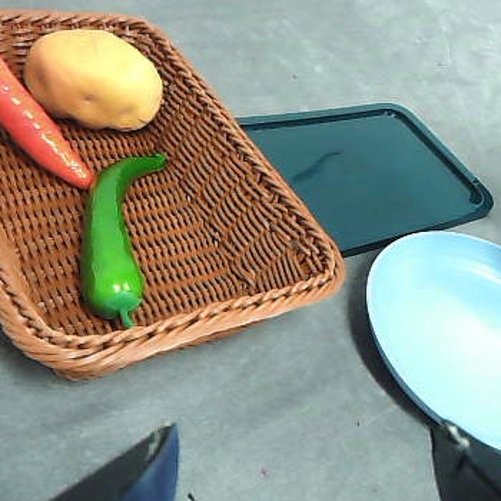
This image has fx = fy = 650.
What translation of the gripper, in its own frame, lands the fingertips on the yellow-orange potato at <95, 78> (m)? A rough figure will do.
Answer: left: 0.14, up: 0.07, forward: 0.34
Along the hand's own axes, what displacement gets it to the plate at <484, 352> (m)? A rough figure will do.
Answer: right: 0.13, down: 0.12, forward: 0.32
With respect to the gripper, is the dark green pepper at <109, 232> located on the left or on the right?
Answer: left
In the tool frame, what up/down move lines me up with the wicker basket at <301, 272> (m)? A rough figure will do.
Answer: down: 0.05
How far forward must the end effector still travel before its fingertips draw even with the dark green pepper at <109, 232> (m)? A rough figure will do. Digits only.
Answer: 0.25
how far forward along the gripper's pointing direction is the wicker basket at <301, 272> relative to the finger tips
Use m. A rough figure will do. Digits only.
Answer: 0.27
